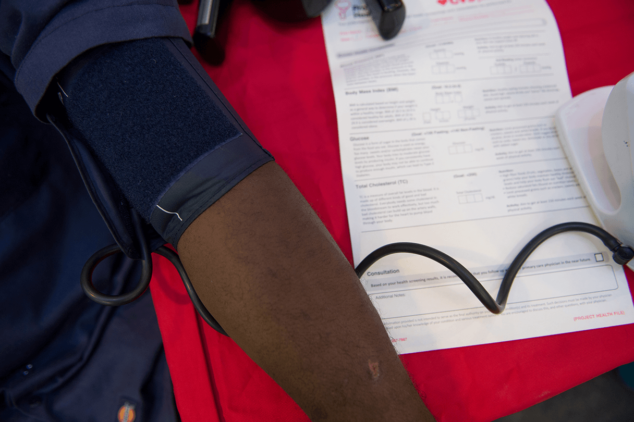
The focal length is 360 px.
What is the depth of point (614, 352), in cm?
33.4
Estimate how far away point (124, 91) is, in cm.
24.0
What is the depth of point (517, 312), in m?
0.34
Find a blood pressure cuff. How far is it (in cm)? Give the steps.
Position in the image: (151, 137)
Endpoints: (88, 51), (203, 209)
Span in pixels = √((203 − 88)² + (209 − 51)²) = 195 px
Real span ≈ 13.0 cm
Depth = focal length × real span ÷ span in pixels = 360 × 13.0 ÷ 195 = 24.0 cm
